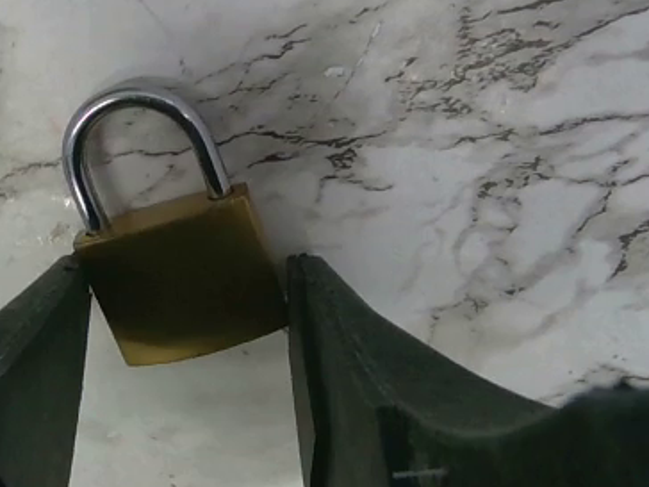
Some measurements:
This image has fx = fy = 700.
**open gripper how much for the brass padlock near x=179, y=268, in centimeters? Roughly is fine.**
4 cm

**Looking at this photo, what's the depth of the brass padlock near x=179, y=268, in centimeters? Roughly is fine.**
14 cm

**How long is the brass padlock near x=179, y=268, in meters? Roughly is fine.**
0.06 m

